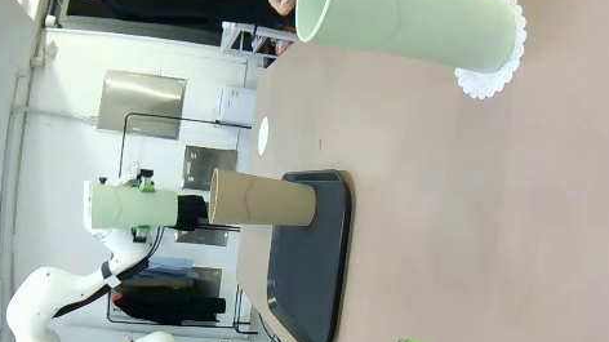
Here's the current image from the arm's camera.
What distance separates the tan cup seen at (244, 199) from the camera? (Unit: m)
It's roughly 0.689 m from the lens.
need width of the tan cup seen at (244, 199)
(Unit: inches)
Around 2.8 in, I'd say.
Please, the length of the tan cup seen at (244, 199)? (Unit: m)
My estimate is 0.161 m.
